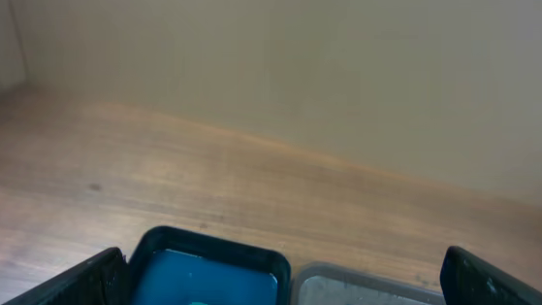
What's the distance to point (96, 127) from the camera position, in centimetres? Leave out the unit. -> 59.5
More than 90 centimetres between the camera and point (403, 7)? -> No.
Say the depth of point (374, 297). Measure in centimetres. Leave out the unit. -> 42.0
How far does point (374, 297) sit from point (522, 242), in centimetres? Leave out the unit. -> 37.3
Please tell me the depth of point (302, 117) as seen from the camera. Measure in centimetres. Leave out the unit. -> 62.5
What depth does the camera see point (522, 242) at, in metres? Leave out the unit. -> 0.573
